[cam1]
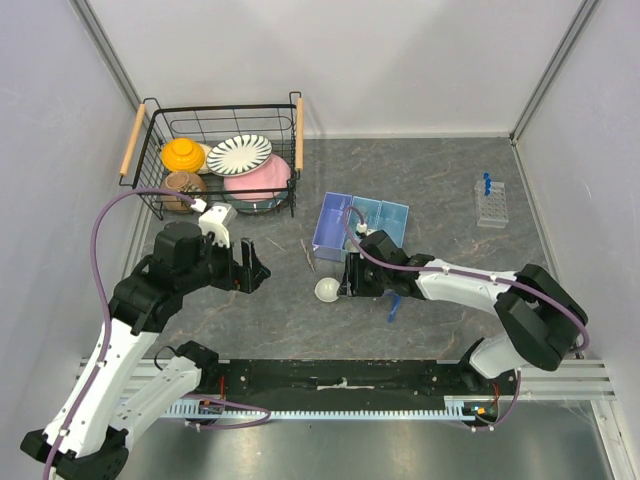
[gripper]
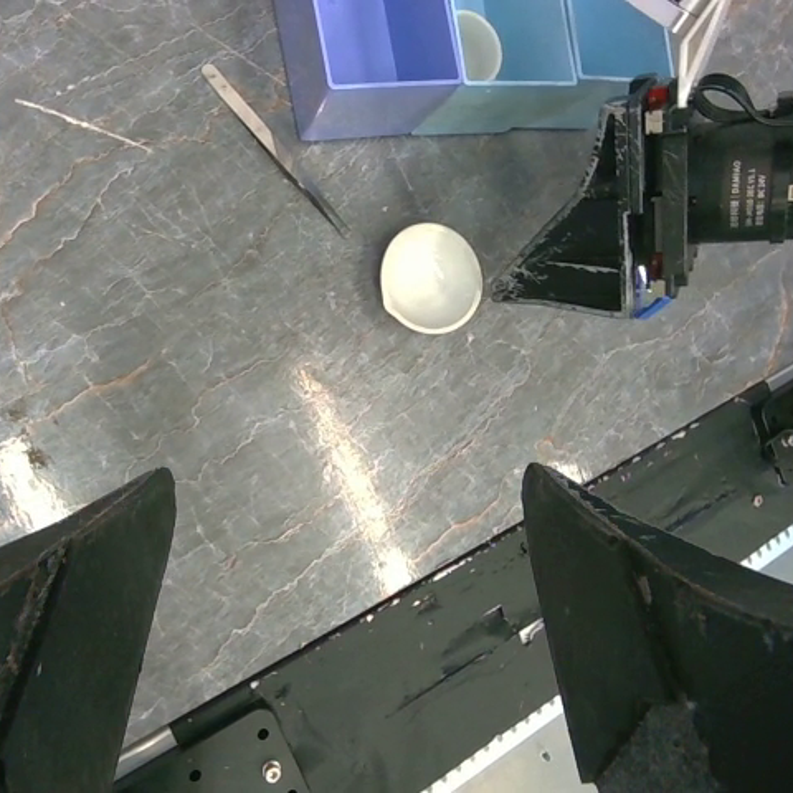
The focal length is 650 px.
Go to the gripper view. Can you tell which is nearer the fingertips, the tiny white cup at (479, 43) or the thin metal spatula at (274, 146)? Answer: The thin metal spatula
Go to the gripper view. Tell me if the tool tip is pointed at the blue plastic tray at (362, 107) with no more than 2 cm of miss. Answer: No
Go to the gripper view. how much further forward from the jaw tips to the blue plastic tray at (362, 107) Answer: Roughly 25.9 cm
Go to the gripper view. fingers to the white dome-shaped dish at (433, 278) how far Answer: Roughly 26.3 cm
